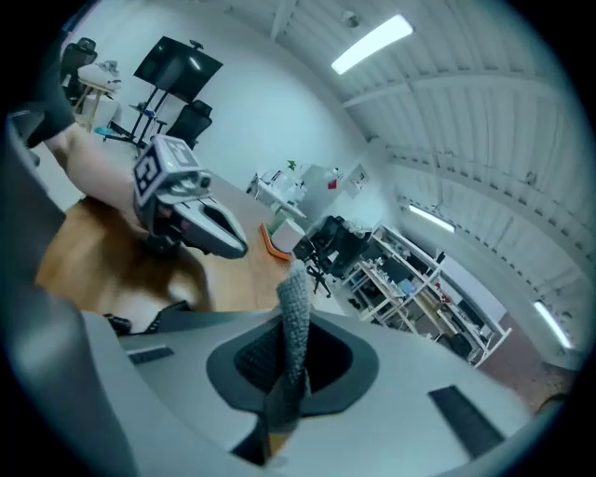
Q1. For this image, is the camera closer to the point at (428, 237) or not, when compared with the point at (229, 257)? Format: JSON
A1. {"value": false}

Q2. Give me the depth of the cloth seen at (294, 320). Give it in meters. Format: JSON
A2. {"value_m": 0.08}

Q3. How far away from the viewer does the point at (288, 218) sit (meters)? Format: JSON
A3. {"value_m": 0.51}

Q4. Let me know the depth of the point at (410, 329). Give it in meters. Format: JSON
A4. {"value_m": 2.38}

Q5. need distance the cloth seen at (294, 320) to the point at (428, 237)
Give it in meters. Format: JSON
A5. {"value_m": 5.15}

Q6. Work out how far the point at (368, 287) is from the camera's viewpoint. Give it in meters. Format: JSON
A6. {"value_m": 3.60}

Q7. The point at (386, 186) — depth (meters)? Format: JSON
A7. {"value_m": 3.28}

